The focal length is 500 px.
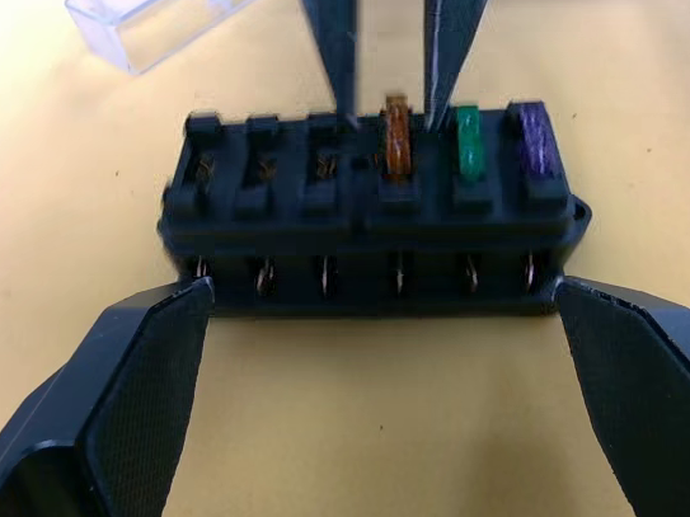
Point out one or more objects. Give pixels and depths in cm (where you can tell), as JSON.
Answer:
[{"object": "orange fuse", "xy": [397, 146], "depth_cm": 10.6}, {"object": "clear cover", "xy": [172, 3]}, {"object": "purple fuse", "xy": [531, 142], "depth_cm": 10.5}, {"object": "green fuse", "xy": [468, 159], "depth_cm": 10.3}]

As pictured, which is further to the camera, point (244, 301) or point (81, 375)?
point (244, 301)

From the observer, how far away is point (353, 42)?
4.38 inches

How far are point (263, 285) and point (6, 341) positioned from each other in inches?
2.83

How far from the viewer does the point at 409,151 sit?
110mm

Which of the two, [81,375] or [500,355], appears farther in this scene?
[500,355]

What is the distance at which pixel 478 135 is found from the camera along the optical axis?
10.6cm

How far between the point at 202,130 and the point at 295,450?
77 millimetres

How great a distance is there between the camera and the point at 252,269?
4.61 inches

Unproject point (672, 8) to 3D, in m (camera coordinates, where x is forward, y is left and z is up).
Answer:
(0.176, -0.116, 0.088)

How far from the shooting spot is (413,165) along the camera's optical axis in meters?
0.110

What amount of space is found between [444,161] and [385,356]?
0.046 meters

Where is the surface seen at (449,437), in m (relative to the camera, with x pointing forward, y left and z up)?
(0.105, -0.022, -0.037)

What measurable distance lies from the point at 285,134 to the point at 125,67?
0.108 meters

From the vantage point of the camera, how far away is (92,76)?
0.194 metres

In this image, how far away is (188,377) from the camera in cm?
8.7

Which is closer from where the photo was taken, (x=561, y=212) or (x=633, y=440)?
(x=633, y=440)

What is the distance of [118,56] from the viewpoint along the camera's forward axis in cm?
18.6
